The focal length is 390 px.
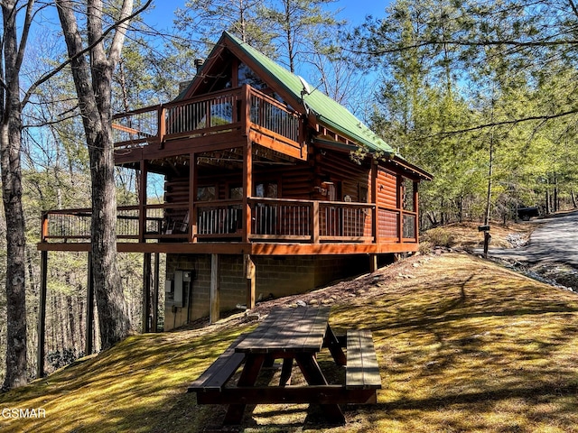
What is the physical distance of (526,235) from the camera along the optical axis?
23.1 meters

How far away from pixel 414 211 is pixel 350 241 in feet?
19.2

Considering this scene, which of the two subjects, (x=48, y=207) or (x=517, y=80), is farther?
(x=48, y=207)

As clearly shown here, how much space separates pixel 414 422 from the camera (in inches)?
132

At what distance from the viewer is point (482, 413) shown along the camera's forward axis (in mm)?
3332

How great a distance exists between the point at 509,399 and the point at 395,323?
3009 millimetres

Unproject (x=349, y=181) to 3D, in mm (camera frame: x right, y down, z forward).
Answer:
(2220, -1266, 14289)

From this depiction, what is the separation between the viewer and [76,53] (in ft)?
27.2

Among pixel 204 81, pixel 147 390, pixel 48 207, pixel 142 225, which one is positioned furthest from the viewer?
pixel 48 207

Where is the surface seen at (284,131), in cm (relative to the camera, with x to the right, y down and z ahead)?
(-12, -246, 1129)

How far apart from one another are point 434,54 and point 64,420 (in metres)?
7.98

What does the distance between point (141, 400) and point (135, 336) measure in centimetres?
386

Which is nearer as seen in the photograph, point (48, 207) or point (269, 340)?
point (269, 340)

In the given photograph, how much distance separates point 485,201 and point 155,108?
20749 millimetres

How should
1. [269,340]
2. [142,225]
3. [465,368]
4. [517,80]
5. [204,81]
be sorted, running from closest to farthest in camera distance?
[269,340], [465,368], [517,80], [142,225], [204,81]

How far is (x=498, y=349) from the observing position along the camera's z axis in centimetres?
463

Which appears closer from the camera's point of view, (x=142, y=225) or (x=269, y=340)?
(x=269, y=340)

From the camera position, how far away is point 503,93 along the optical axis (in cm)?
736

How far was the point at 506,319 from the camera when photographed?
5.75 meters

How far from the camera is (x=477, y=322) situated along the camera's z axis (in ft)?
19.0

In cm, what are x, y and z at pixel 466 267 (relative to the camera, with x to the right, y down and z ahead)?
(486, 140, 1074)

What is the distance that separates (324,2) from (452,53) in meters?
16.7

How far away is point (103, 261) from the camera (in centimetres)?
830
